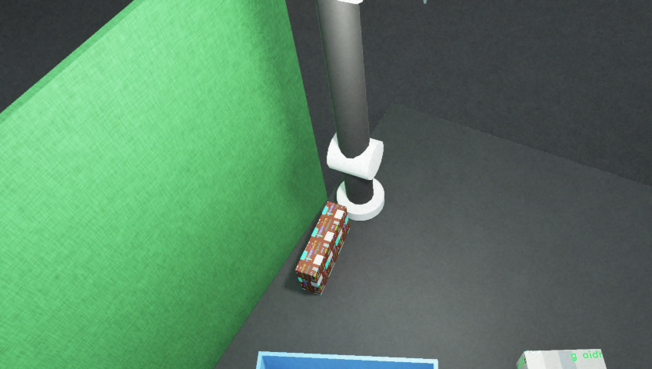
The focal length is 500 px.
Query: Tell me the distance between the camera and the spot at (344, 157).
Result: 38.7 inches
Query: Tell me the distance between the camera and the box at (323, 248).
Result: 39.1 inches
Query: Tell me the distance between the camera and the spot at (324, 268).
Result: 39.6 inches
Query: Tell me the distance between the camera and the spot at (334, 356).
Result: 33.1 inches
